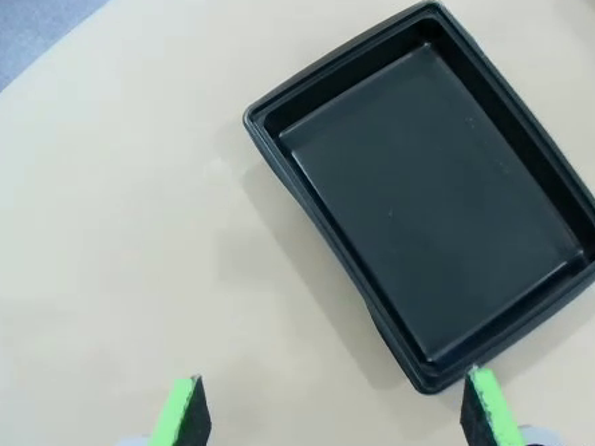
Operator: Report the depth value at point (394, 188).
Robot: 27.8 cm
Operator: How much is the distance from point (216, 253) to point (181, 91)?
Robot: 11.6 cm
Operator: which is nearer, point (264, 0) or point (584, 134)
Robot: Point (584, 134)
